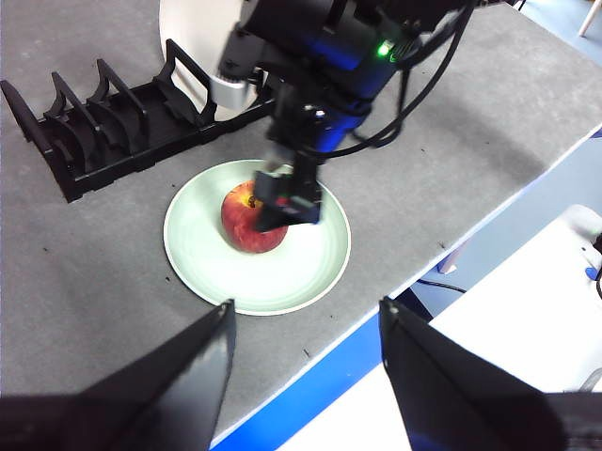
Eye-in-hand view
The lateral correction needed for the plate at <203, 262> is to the left.
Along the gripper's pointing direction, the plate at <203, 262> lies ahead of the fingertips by twenty-nine centimetres.
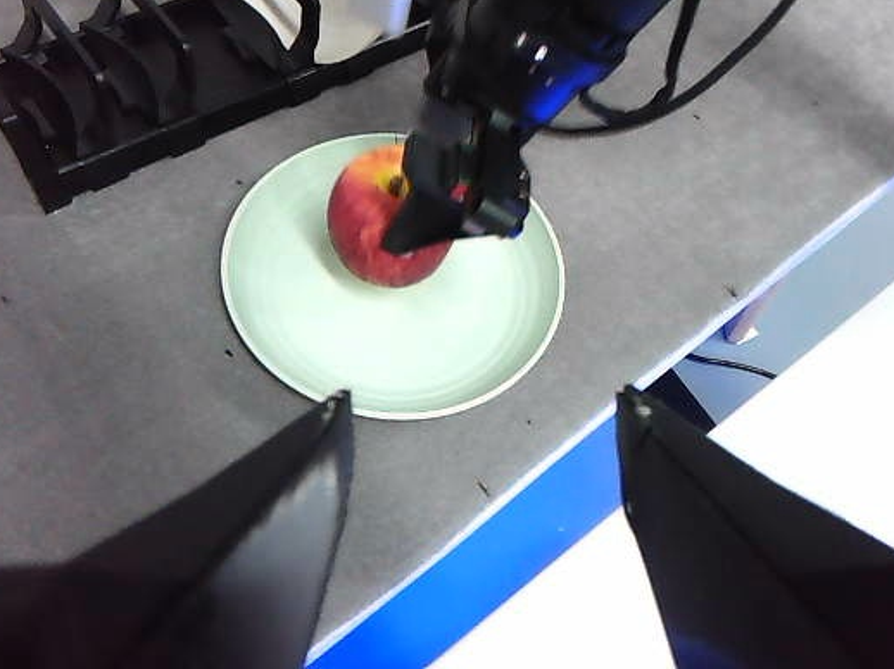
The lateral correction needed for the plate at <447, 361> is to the left.
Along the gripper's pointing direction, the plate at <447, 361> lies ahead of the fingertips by twenty-eight centimetres.
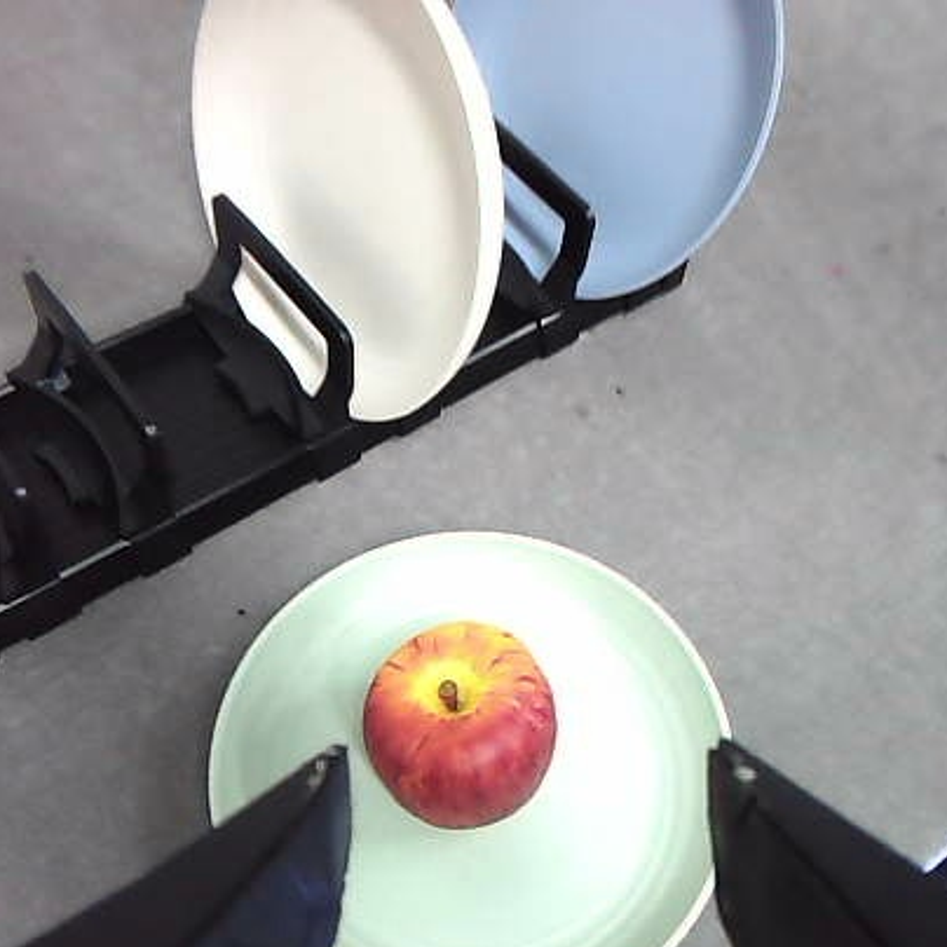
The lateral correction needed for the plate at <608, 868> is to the right.
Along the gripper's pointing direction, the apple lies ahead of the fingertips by twenty-one centimetres.
